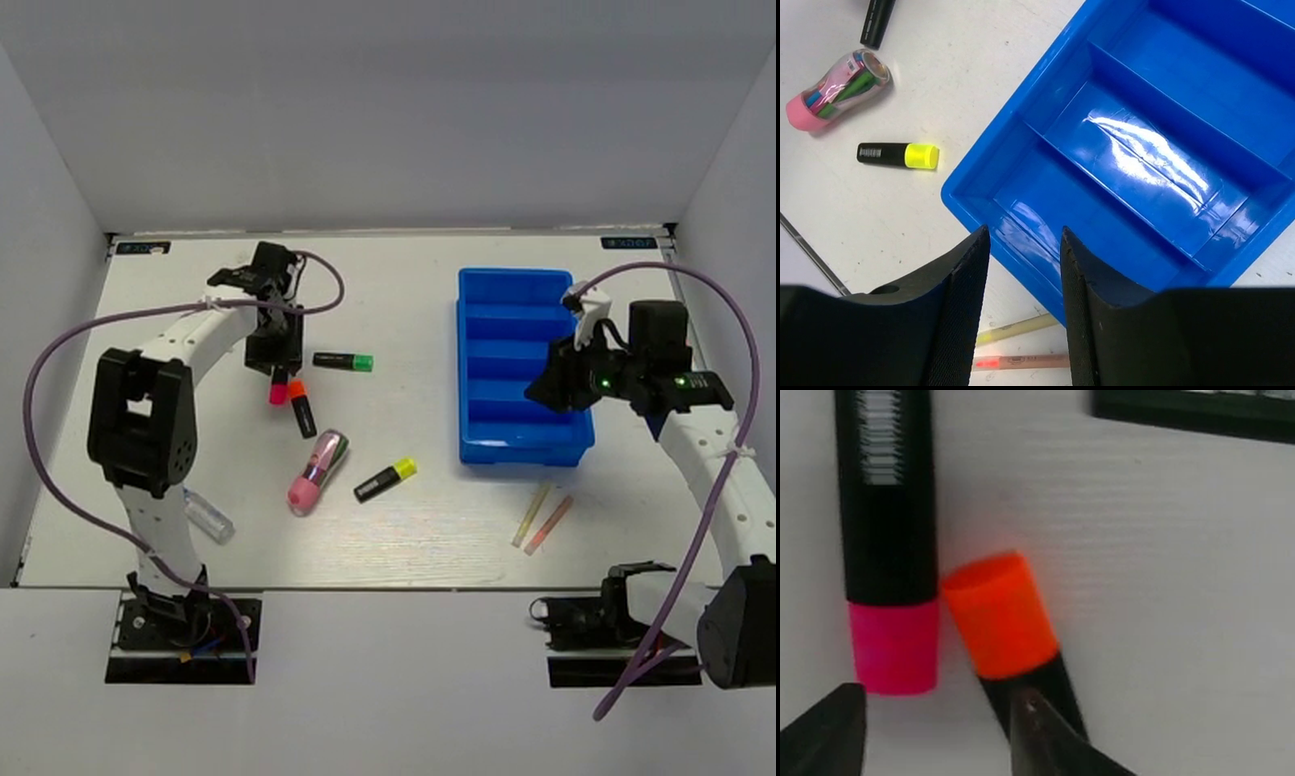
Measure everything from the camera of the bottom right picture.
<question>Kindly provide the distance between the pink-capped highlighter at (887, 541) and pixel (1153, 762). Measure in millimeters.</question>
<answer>Around 130 mm.</answer>
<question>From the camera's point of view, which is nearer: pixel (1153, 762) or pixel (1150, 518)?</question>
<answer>Looks like pixel (1150, 518).</answer>
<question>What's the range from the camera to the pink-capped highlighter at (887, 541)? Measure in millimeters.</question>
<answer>Somewhere near 171 mm.</answer>
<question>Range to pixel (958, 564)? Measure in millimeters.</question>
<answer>Maybe 193 mm.</answer>
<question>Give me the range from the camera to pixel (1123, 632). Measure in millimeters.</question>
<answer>Approximately 210 mm.</answer>
